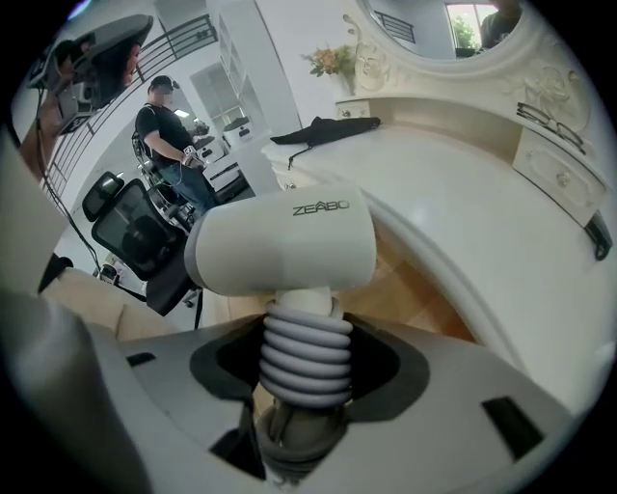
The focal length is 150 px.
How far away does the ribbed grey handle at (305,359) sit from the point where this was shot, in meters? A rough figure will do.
0.06 m

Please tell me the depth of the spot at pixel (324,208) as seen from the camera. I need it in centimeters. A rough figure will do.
7 cm

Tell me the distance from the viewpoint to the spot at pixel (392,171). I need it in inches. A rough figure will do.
6 in

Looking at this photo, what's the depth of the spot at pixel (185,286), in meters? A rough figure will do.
0.68 m

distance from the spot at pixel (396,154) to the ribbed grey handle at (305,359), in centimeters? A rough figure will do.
27 cm

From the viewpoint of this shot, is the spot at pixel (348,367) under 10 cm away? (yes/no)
Yes

